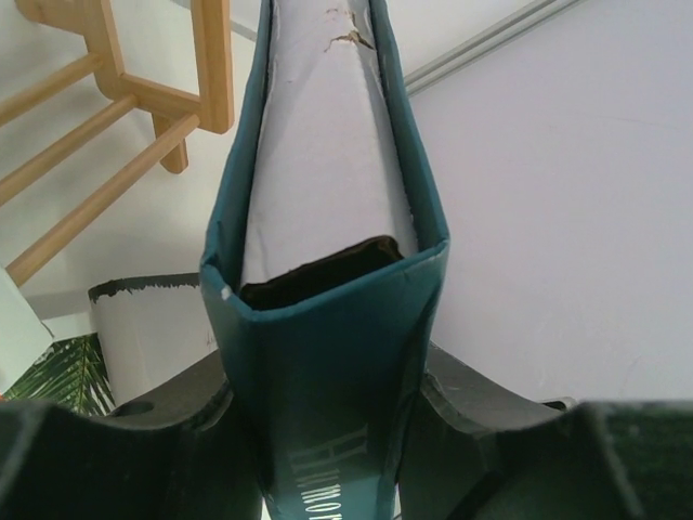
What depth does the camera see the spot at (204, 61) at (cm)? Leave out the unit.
40.3
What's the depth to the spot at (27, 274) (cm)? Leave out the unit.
30.6
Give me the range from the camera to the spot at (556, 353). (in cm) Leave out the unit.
75.6
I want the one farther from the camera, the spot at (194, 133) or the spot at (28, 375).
spot at (194, 133)
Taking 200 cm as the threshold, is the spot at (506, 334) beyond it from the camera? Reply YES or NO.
NO
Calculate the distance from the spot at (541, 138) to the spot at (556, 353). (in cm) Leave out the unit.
35.6
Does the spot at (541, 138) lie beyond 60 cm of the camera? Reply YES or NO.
YES
